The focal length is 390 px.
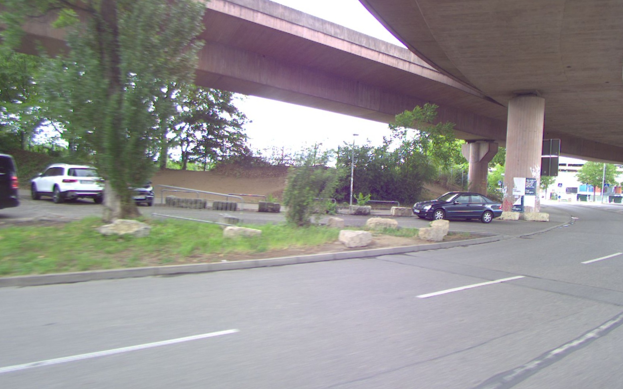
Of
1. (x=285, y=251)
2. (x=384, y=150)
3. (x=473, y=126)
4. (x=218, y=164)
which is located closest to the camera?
(x=285, y=251)

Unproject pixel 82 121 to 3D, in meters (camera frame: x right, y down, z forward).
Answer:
(-5.62, -1.73, 10.12)

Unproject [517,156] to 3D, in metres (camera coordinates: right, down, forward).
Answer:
(12.30, -2.18, 22.78)

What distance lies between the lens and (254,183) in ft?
89.7

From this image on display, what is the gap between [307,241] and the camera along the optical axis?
34.8 feet

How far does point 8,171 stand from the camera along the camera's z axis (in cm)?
1214

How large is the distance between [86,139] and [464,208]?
15.6 meters

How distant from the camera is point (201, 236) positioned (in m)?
10.3

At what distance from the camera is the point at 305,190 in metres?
12.7

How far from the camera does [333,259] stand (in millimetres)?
9188

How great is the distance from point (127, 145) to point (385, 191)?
62.1ft

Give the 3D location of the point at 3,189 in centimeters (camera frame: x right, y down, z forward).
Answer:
(-897, -13, 1217)

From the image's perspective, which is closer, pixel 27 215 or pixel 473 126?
pixel 27 215

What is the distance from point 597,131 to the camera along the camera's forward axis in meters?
32.4

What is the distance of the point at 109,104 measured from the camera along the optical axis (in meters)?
9.84

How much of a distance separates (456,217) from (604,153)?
40944mm

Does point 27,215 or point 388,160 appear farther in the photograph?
point 388,160

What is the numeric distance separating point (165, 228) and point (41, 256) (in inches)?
132

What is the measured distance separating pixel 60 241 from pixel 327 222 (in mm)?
7596

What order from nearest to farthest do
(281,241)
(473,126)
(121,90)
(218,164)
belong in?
(281,241), (121,90), (218,164), (473,126)

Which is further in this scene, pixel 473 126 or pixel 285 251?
pixel 473 126

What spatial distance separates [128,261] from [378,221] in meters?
8.66

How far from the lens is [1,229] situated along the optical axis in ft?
30.7
